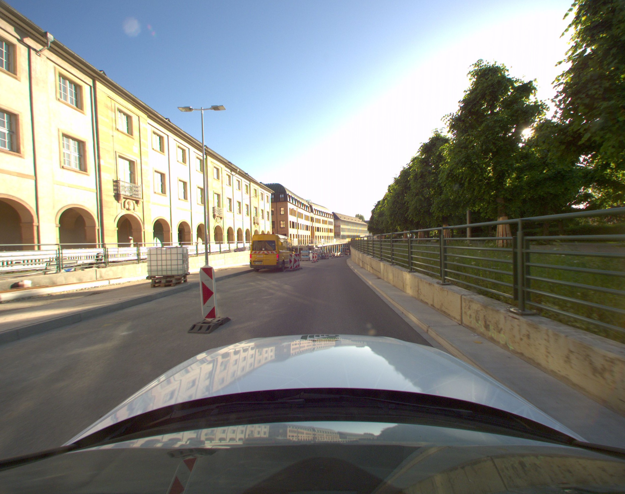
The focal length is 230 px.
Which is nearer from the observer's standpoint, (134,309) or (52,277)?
(134,309)

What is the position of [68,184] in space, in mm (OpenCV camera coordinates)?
(-15518, -3786, 14599)

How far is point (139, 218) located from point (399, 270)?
21.7 metres

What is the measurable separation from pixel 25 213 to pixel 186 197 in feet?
46.5

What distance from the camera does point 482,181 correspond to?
1290 cm

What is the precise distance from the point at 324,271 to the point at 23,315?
40.4 ft

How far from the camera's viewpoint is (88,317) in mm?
5186

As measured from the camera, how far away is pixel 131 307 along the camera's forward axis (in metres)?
6.19

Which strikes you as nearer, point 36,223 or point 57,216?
point 36,223

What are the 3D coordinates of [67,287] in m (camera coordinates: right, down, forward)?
(-10.04, 1.67, 9.41)

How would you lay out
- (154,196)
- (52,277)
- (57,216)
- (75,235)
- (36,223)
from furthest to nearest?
(154,196), (75,235), (57,216), (36,223), (52,277)

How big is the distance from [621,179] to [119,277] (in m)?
27.8

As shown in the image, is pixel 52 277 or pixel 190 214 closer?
pixel 52 277

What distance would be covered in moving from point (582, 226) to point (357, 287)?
34.6m

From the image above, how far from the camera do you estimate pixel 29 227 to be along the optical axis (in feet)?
42.1

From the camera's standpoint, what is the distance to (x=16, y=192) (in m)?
12.1

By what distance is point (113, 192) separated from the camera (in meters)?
17.5

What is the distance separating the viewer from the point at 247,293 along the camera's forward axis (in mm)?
7878

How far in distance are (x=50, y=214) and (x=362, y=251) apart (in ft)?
64.8

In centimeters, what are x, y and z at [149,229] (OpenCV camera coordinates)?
(-1491, -138, 2078)

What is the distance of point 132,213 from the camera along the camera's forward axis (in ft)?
62.7

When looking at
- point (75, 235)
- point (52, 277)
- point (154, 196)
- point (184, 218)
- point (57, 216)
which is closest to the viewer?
point (52, 277)

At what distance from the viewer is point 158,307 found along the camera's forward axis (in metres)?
6.15
